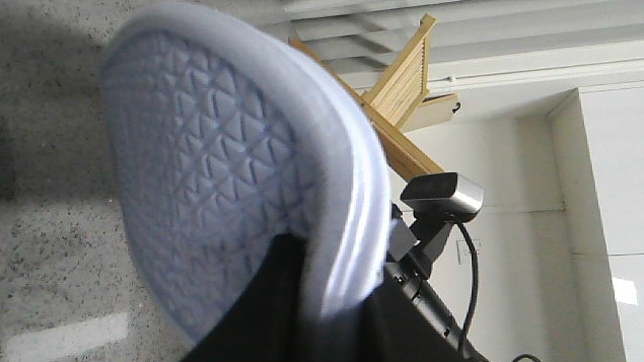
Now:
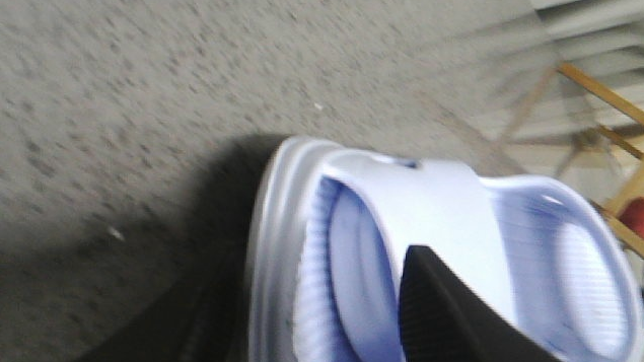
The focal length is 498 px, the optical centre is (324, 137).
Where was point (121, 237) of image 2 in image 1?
out of view
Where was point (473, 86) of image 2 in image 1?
hidden
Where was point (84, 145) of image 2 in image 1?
out of view
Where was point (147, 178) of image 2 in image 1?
out of view
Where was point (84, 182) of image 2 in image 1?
out of view
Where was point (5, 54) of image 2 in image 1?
out of view
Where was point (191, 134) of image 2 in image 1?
out of view
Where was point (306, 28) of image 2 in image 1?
out of view
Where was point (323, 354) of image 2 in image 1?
out of view
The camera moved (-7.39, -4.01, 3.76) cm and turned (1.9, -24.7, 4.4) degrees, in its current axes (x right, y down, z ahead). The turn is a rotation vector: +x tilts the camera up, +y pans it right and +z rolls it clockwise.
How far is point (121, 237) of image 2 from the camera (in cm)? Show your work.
In image 1: out of view, so can't triangulate
Estimated depth ≈ 13.3 cm
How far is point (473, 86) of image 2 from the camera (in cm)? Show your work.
In image 1: hidden, so can't triangulate
Estimated depth ≈ 42.9 cm
